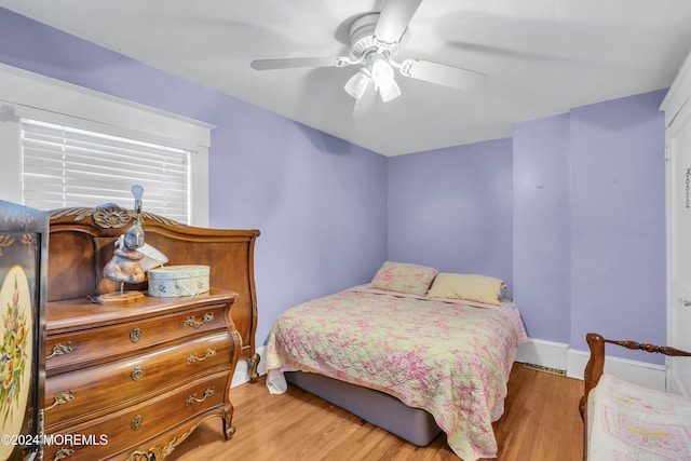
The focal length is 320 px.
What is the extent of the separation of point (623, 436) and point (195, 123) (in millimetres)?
2810

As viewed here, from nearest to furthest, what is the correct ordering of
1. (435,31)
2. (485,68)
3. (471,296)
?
(435,31), (485,68), (471,296)

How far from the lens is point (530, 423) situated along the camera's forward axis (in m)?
2.05

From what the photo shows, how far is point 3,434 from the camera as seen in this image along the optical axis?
1.87ft

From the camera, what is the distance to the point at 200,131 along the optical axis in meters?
2.30

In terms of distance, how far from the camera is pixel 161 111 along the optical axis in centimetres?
207

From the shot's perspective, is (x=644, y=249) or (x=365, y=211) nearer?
(x=644, y=249)

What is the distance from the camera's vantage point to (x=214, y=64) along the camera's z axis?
2.04 metres

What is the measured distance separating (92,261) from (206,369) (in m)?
0.82

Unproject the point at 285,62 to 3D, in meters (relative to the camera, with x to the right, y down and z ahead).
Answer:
(-0.29, -0.81, 1.54)

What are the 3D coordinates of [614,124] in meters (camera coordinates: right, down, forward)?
(2.17, -0.85, 2.56)

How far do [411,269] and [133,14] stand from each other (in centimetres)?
311

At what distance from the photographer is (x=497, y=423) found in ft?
6.72

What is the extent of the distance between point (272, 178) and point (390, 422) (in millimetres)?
2072

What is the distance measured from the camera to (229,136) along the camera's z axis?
8.23 feet

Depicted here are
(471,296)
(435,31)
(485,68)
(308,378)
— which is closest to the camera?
(435,31)

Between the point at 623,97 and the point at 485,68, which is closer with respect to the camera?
the point at 485,68

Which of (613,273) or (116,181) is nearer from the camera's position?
(116,181)

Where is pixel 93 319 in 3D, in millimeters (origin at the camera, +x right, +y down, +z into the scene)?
(-1009, 354, 1272)

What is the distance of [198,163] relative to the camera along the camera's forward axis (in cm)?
230

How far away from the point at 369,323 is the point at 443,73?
1.65m

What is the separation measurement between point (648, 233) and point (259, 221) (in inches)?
121

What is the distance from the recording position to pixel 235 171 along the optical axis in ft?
8.36
